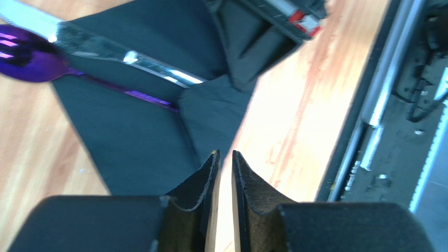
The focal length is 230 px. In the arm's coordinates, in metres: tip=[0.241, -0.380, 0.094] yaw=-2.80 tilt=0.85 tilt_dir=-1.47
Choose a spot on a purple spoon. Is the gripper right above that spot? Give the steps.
Purple spoon: pixel (31, 60)
Spot straight below the gripper: (204, 141)
Offset right in the picture ≈ -0.133 m
Offset up in the picture ≈ 0.067 m
Picture right, in the arm's axes = (cos(yaw), sin(yaw)) = (cos(-2.80), sin(-2.80)) = (-0.942, -0.335)
Picture up, in the arm's axes = (-sin(yaw), cos(yaw)) = (0.335, -0.942)
Move = offset right * picture right + offset up * picture up = -0.133 * (-0.942, -0.335) + 0.067 * (0.335, -0.942) = (0.148, -0.019) m
New position = tip + move = (0.241, -0.380) + (0.148, -0.019) = (0.389, -0.399) m
Distance to move = sqrt(0.148^2 + (-0.019)^2) = 0.149 m
Lined up (within 0.02 m)? 0.149 >= 0.02, so no
